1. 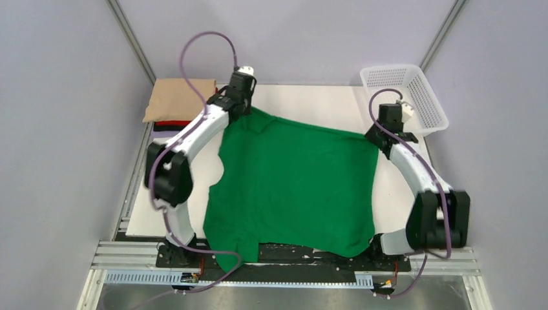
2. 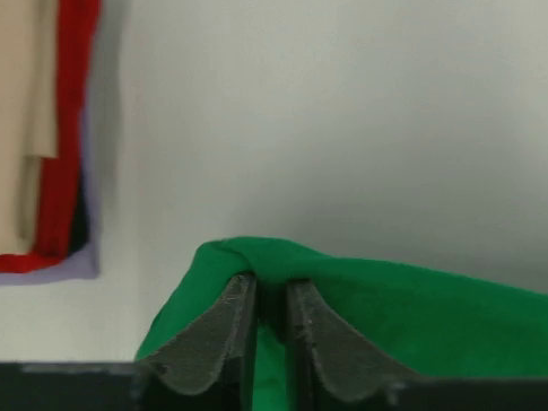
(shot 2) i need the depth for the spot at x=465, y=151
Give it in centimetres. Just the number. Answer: 31.2
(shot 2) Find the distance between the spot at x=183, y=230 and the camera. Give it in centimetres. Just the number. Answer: 33.2
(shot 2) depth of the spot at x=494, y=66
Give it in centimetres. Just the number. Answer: 31.4
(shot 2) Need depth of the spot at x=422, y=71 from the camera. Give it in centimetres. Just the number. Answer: 31.9
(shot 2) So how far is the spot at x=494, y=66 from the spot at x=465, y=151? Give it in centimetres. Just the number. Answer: 5.8
